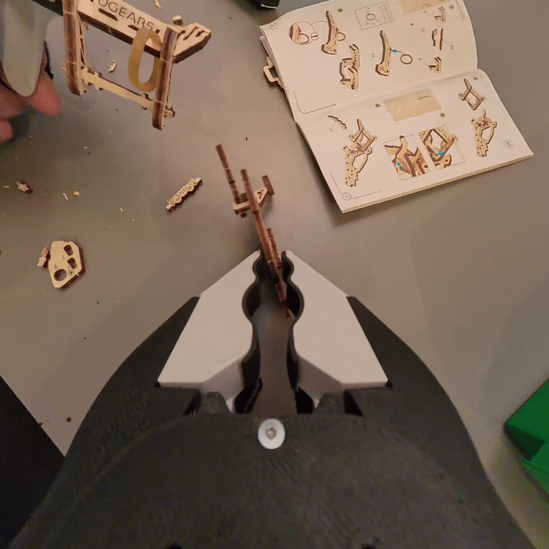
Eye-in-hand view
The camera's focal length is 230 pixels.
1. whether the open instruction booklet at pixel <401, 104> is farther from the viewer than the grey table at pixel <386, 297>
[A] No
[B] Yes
B
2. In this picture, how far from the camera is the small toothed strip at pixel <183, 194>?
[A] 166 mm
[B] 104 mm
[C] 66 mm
A
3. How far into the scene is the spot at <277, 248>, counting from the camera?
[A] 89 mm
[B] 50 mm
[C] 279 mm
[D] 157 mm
D
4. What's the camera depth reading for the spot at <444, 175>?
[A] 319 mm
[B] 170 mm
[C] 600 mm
B
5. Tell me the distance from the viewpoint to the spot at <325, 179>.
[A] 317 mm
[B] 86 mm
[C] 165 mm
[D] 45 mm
C
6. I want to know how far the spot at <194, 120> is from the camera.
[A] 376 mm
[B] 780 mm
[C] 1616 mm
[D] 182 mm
D
